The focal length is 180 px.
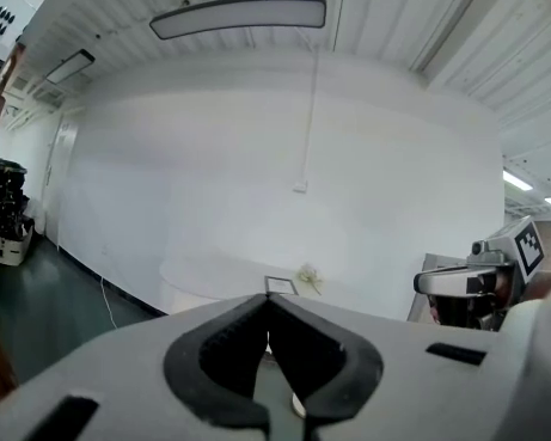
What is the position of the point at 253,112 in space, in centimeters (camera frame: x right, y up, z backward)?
(-16.1, 83.2, -124.5)

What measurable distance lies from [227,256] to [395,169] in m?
1.372

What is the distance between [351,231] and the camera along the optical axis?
3.907ft

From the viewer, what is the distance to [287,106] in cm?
122.0

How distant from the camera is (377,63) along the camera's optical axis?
113.2 centimetres

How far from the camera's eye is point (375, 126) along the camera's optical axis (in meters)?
1.156

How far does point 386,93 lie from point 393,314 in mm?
1726

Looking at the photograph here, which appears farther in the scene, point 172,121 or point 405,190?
point 172,121

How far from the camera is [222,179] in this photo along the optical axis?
1.274 meters

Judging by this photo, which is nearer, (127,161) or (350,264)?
(350,264)

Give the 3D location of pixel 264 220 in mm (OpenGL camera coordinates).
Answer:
(-75, 0, -1248)

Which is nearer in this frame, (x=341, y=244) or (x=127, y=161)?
(x=341, y=244)

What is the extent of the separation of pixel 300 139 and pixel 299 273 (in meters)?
0.917

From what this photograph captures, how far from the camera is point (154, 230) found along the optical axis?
133.9cm

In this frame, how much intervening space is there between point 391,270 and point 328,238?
0.532 m

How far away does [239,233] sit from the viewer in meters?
1.266

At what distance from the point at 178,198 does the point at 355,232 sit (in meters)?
1.347

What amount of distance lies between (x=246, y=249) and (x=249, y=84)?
1.334 metres

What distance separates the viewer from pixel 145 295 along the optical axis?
4.471 ft

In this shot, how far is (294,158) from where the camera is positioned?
1.222m

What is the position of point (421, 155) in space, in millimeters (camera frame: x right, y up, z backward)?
(1120, 471, -1122)
